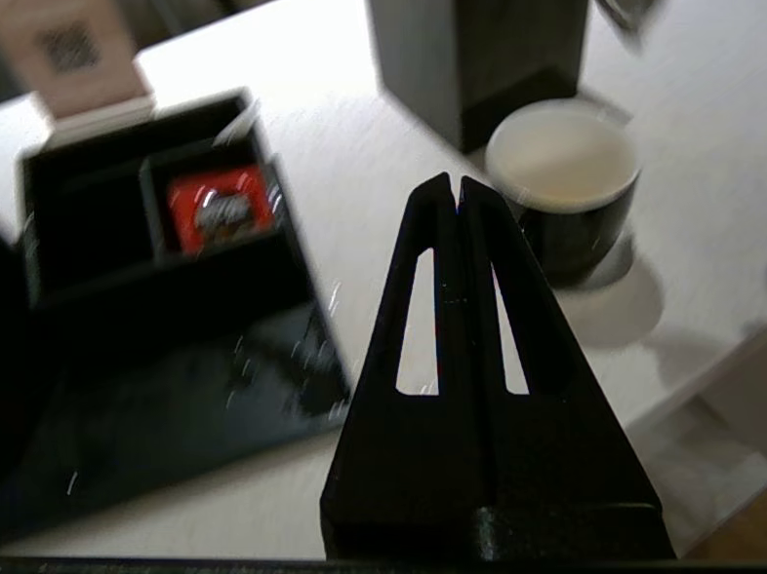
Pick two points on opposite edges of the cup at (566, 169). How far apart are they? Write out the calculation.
Physical size ~ 10.4 cm
Edge pixels: (529, 106), (611, 247)
Size in the image = sqrt((611 - 529)**2 + (247 - 106)**2) = 163 px
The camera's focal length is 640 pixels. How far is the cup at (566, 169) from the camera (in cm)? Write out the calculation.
Distance = focal length * physical size / size in the image = 640 * 10.4 / 163 = 40.8 cm
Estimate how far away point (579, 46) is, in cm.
51.9
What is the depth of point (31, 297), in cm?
39.3
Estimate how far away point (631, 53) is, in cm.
59.2
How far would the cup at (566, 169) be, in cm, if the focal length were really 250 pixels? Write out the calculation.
Distance = focal length * physical size / size in the image = 250 * 10.4 / 163 = 16.0 cm
